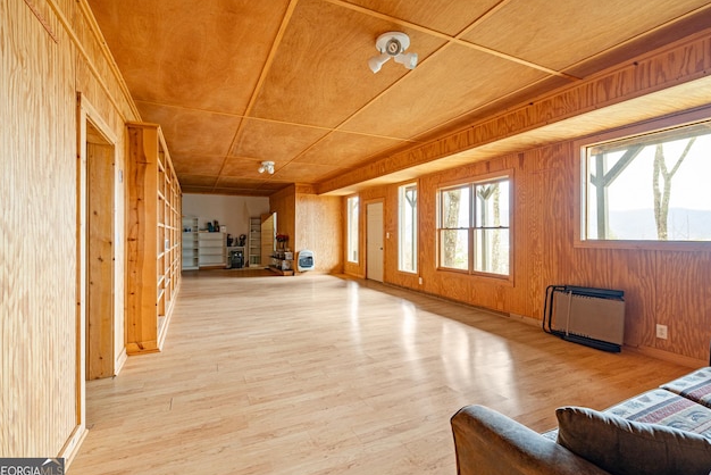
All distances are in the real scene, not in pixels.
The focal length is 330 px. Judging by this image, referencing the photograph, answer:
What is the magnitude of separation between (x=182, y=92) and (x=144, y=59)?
0.64m

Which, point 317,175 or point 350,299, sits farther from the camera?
point 317,175

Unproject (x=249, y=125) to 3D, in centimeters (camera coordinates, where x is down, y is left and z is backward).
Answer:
(-144, 137, -423)

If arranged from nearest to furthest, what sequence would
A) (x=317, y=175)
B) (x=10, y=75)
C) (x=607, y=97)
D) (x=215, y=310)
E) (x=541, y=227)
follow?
(x=10, y=75) < (x=607, y=97) < (x=541, y=227) < (x=215, y=310) < (x=317, y=175)

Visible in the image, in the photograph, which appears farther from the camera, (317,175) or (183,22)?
(317,175)

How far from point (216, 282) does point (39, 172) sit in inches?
269

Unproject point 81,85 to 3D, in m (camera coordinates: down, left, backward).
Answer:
(-0.88, 1.59, -1.91)

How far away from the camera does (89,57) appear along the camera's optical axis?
2.03m

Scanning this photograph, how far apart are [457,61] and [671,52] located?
1.49 m

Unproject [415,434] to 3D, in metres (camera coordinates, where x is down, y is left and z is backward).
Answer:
(1.16, -0.35, -1.92)

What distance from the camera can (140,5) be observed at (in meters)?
1.98

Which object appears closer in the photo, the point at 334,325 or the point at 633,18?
the point at 633,18

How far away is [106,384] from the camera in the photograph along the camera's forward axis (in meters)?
2.55

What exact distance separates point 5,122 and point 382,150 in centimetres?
484

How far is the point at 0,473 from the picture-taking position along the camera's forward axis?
116cm

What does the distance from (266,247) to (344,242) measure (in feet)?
10.3

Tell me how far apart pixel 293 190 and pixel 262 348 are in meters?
6.26

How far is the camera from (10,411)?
1190 mm

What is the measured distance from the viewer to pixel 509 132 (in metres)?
3.67

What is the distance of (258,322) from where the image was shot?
4.35 meters

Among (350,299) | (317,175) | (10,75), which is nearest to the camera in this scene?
(10,75)

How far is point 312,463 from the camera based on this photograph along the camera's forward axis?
169 centimetres

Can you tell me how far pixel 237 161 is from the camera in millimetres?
6367
